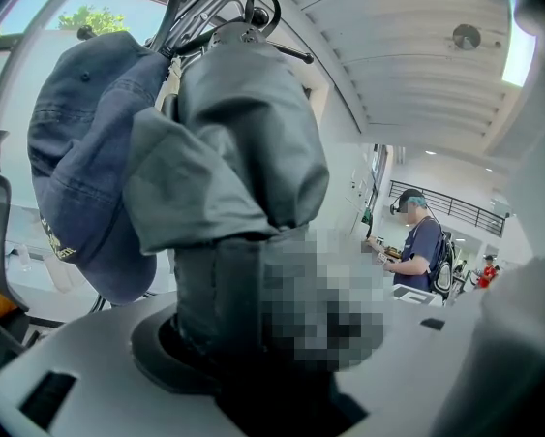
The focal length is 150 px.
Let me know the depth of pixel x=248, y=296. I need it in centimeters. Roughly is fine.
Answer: 7
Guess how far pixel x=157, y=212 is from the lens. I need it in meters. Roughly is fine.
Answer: 0.07
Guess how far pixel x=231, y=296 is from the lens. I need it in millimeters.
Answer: 71
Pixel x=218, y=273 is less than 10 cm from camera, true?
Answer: Yes.
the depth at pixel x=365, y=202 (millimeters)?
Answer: 1581
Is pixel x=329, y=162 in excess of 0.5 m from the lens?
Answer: Yes.
